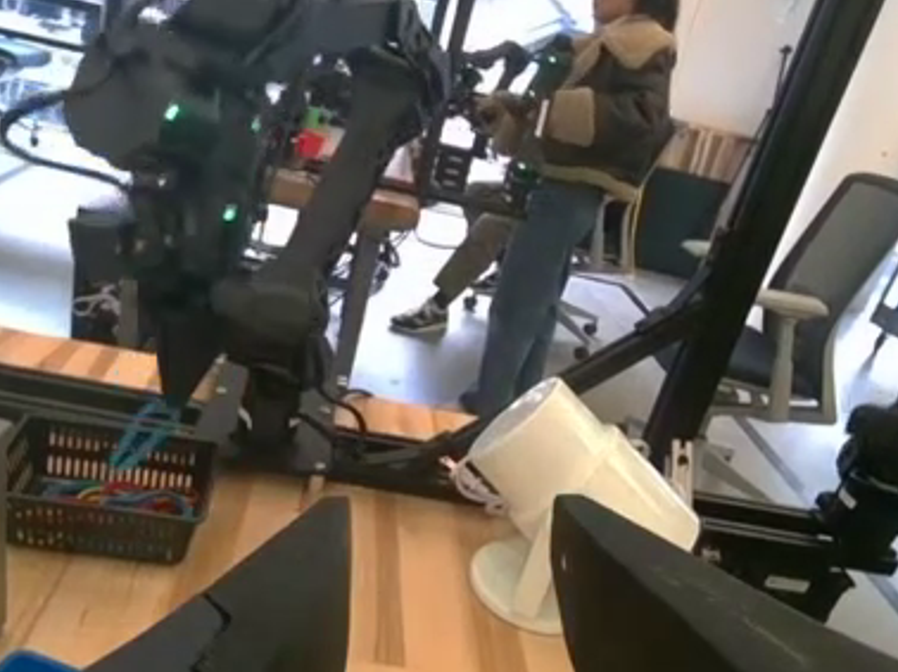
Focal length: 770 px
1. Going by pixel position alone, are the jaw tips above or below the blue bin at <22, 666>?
Above.
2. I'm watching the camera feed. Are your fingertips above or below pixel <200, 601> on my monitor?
Above.
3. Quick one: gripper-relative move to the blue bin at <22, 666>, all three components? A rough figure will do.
8 inches left, 8 inches down, 9 inches forward.
